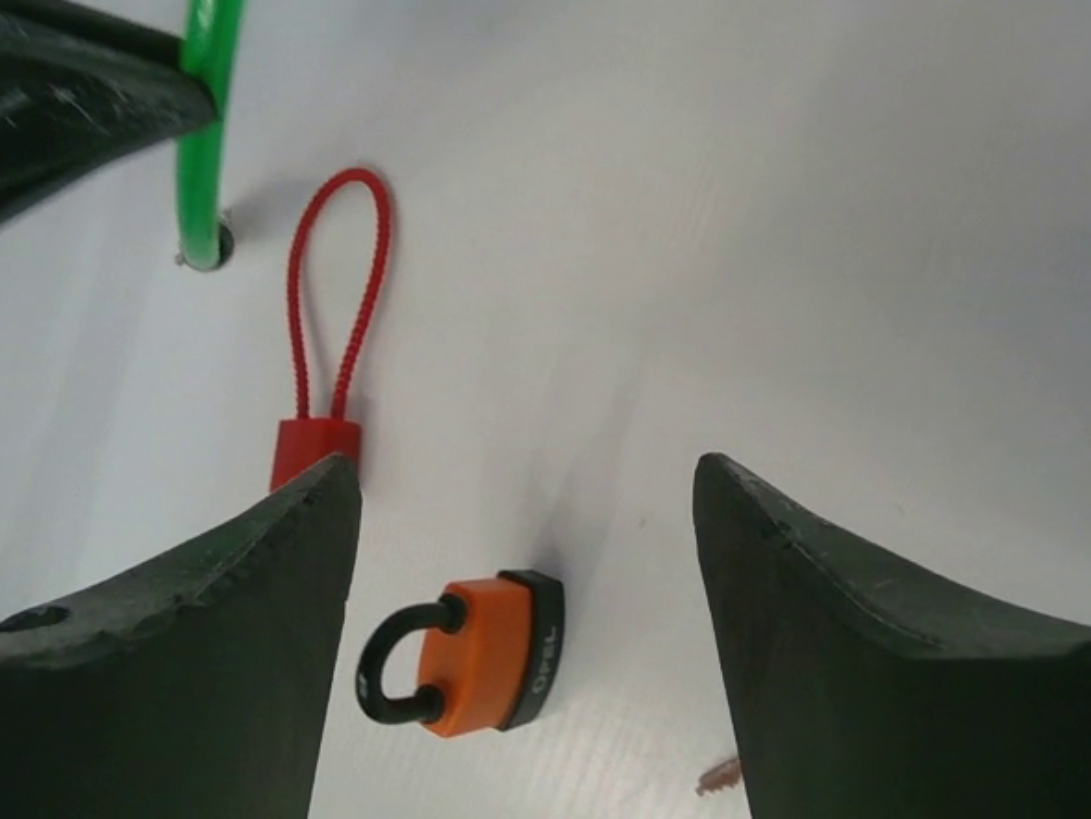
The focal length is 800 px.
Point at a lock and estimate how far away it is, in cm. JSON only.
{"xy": [489, 623], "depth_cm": 22.3}
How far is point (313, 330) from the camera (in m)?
0.347
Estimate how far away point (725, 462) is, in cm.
13.3
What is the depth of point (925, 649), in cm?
6.2
